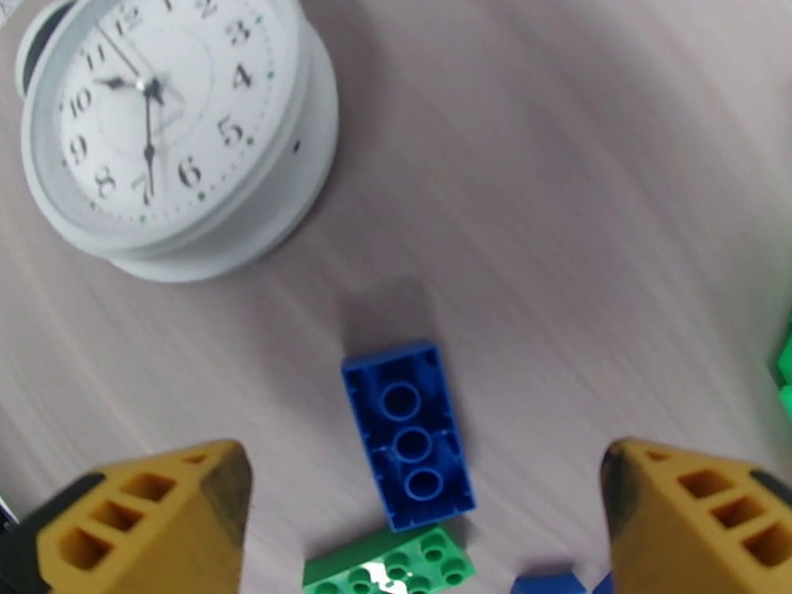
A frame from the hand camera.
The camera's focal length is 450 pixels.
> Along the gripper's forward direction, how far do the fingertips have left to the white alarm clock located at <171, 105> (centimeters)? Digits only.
5.9
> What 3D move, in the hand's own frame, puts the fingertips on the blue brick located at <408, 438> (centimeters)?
0.5 to the left, 3.6 down, 4.0 forward
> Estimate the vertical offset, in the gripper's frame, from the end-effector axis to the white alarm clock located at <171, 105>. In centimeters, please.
7.3 up
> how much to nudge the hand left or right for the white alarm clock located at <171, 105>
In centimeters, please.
7.4 to the left
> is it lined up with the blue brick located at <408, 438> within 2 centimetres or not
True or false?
False.
